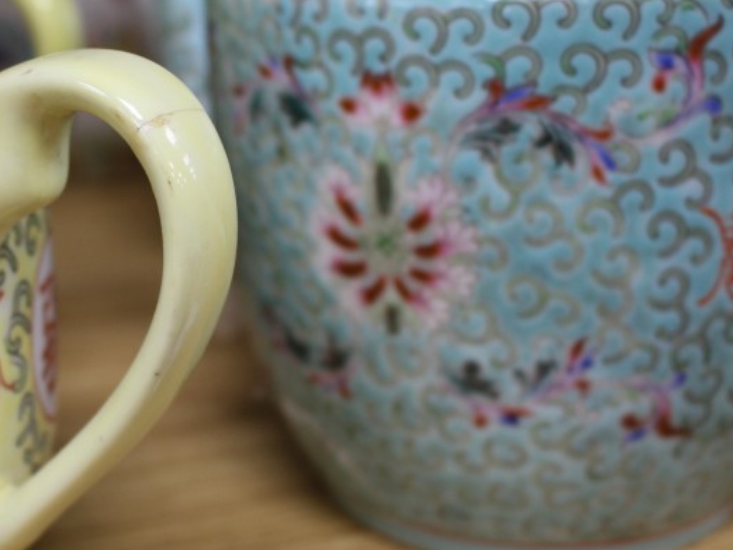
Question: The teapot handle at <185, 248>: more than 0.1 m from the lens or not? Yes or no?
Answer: Yes.

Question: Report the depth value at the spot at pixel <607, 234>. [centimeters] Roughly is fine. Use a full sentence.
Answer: The spot at pixel <607, 234> has a depth from the camera of 39 cm.

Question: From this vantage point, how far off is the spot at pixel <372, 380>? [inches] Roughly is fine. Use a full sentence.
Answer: The distance from the camera to the spot at pixel <372, 380> is 16 in.

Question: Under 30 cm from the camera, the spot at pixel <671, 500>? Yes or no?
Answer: No.

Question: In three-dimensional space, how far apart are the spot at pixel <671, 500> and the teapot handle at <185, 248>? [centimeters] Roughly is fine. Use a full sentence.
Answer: The estimated distance from the teapot handle at <185, 248> to the spot at pixel <671, 500> is 13 cm.

